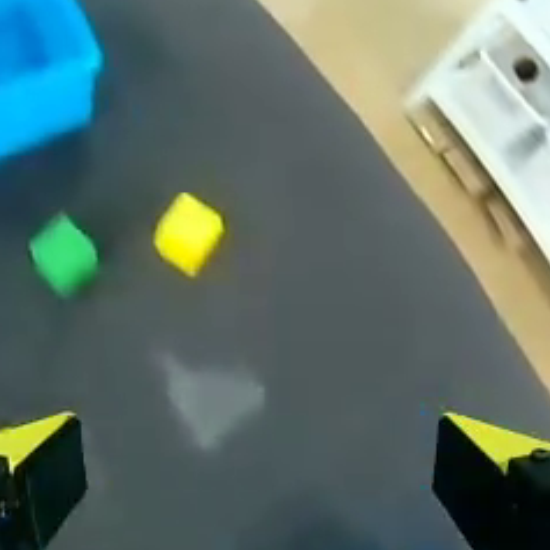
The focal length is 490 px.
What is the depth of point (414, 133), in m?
1.554
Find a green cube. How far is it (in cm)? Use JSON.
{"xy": [63, 254], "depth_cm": 27.4}
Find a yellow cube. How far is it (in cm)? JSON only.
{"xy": [186, 233], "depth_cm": 30.5}
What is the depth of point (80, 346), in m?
0.281
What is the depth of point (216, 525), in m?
0.263
